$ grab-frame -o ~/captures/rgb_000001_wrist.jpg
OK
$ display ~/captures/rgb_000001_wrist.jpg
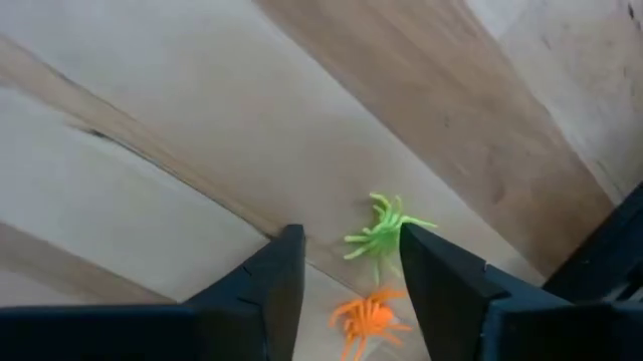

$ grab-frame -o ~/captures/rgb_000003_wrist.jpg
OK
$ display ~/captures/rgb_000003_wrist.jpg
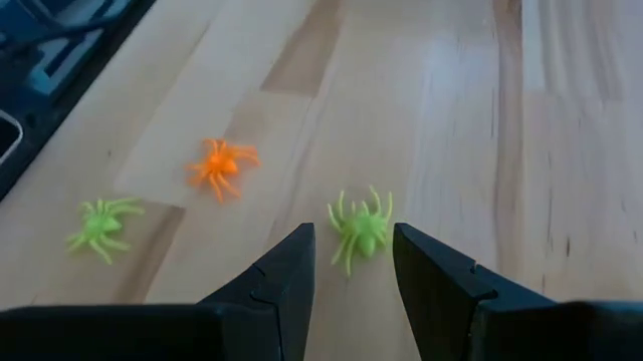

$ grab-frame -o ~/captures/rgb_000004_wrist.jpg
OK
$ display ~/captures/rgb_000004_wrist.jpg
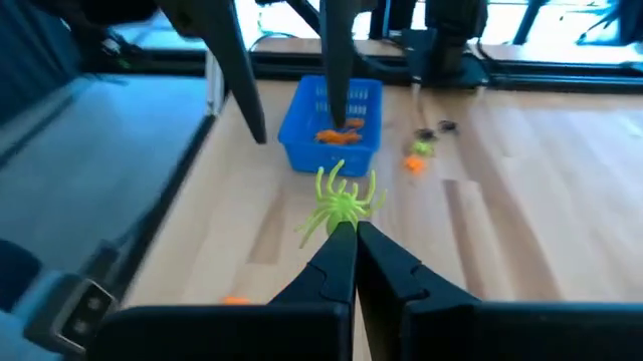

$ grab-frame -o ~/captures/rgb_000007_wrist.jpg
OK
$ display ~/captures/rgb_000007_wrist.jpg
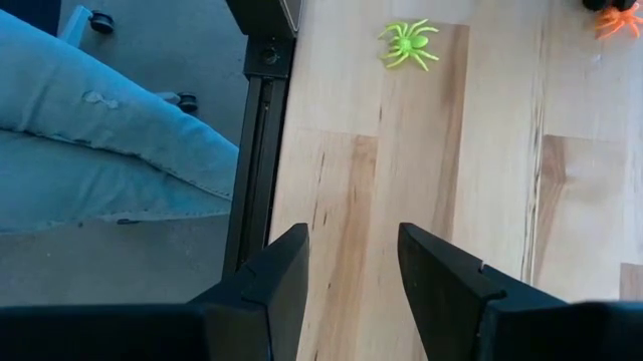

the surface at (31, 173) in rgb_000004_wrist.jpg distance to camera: 153.7 cm
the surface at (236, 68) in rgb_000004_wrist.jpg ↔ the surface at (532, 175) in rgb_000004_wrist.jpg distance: 41.0 cm
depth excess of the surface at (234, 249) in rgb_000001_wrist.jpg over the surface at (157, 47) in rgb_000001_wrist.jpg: 2.3 cm
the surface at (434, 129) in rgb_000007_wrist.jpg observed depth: 17.6 cm
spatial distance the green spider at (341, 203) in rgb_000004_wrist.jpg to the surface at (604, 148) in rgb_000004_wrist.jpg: 50.7 cm
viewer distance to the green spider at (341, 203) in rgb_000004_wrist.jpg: 11.2 cm
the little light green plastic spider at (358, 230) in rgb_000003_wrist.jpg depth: 12.5 cm
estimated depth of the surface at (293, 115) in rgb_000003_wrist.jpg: 15.7 cm
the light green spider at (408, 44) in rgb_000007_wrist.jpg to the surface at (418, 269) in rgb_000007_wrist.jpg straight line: 13.4 cm
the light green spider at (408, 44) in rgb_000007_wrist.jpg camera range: 17.7 cm
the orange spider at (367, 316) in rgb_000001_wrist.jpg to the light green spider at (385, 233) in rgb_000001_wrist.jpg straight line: 3.6 cm
